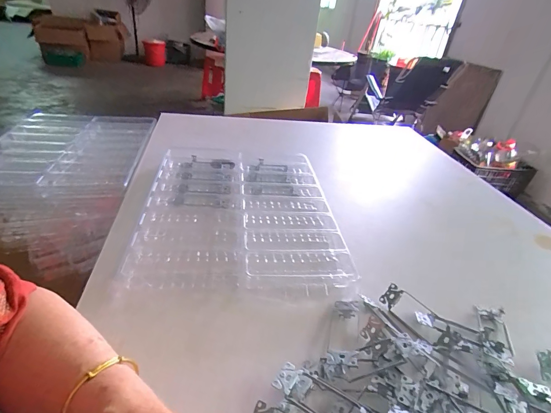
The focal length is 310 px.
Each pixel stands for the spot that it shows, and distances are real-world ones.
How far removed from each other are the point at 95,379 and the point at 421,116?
106.43 inches

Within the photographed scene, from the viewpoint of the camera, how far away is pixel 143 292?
42.4 centimetres

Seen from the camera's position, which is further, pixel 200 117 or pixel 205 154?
pixel 200 117

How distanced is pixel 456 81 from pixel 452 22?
1.734 feet

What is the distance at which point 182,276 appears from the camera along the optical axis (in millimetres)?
462

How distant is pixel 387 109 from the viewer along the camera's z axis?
2553mm

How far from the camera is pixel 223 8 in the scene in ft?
7.34

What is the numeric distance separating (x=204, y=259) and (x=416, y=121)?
2.57m

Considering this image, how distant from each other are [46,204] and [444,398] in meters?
0.76

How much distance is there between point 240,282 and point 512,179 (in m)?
2.16

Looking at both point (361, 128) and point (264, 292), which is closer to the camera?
point (264, 292)

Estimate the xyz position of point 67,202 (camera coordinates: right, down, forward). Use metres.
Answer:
(-0.436, -0.009, 0.655)

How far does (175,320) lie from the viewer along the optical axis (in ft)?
1.31

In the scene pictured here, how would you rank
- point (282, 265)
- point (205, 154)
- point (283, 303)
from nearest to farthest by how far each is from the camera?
1. point (283, 303)
2. point (282, 265)
3. point (205, 154)

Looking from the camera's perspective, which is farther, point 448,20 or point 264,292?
point 448,20

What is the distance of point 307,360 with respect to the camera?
1.215 ft

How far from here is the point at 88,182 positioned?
69.3 centimetres

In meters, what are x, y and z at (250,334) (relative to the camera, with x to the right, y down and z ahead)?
(-0.031, 0.162, 0.396)

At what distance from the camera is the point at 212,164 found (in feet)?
2.44

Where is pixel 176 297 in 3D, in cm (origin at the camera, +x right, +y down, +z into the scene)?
(-13.6, 12.5, 42.9)

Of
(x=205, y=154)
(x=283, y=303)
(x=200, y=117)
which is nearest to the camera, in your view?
(x=283, y=303)

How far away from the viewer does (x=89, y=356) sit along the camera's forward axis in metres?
0.27

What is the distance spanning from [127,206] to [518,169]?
7.244 feet
